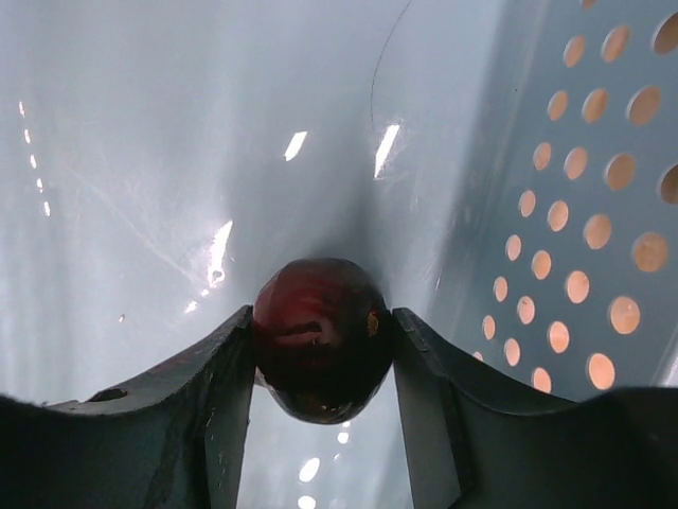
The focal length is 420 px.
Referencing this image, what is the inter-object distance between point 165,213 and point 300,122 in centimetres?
5.6

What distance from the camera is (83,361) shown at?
157 millimetres

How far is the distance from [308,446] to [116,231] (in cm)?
11.8

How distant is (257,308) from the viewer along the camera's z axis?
130mm

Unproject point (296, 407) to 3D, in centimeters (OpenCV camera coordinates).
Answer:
(-1.3, 4.6, 12.8)

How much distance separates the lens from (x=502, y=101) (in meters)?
0.138

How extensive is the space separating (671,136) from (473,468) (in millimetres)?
79

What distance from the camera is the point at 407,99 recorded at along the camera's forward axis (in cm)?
13.7

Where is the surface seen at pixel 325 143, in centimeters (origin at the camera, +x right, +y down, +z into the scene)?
(-0.4, -3.8, 14.0)

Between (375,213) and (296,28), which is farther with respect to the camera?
(375,213)

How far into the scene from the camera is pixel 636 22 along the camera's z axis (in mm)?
97

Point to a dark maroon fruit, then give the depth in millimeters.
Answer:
(318, 350), 120 millimeters

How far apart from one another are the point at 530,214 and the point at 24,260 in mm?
170

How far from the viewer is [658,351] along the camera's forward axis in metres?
0.086

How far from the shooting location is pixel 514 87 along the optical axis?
13.6 cm

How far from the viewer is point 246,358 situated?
11.5cm

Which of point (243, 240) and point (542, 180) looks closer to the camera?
point (542, 180)
